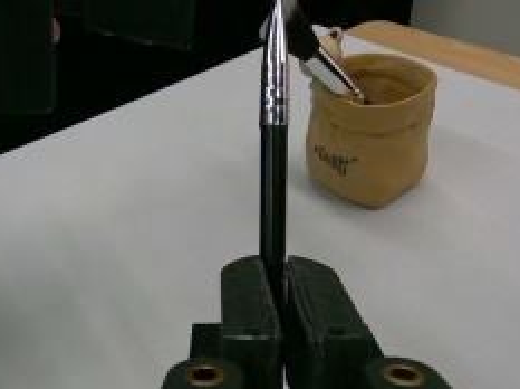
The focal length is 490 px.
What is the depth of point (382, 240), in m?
0.311
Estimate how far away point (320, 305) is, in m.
0.081
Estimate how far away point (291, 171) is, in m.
0.382
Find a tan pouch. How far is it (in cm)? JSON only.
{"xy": [367, 128], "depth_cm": 29.4}
